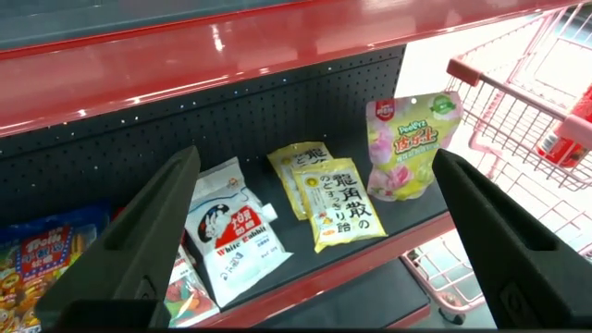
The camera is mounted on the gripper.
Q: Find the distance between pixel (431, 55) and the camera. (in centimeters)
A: 70.1
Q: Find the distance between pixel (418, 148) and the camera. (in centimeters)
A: 53.6
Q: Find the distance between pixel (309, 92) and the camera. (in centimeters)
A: 62.1
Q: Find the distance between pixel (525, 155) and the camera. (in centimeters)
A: 54.3
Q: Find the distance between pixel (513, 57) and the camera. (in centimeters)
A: 75.5
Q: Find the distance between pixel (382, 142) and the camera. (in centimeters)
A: 51.4
